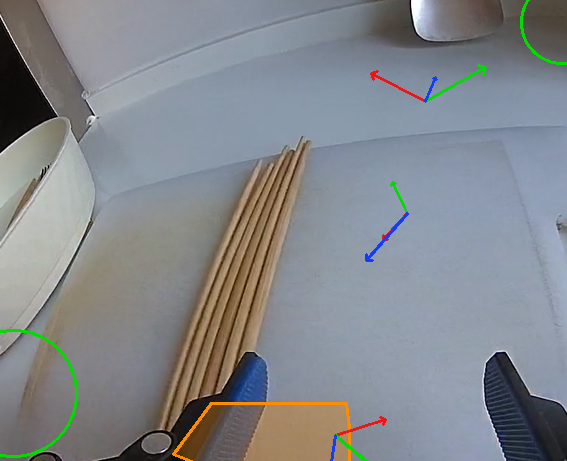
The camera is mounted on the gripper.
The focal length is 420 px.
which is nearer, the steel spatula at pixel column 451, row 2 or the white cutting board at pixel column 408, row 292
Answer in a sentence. The white cutting board is the nearer one.
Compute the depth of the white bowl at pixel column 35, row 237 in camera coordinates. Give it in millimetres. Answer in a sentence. I'd say 292 millimeters.
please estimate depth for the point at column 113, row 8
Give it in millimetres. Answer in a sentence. It's roughly 482 millimeters from the lens.
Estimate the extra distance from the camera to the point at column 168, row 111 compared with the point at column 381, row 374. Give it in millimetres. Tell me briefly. By about 315 millimeters.
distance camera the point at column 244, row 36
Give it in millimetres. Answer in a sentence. The camera is 494 millimeters from the point at column 244, row 36.
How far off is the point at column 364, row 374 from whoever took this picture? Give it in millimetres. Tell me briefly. About 173 millimeters.
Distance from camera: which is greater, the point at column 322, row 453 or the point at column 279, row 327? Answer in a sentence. It's the point at column 279, row 327.
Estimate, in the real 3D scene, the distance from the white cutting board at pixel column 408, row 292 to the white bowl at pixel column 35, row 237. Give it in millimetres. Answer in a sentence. I'd say 282 millimeters.
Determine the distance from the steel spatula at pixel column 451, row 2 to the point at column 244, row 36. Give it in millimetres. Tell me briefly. roughly 260 millimeters
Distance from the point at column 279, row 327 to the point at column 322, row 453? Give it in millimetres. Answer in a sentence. That's roughly 68 millimeters.
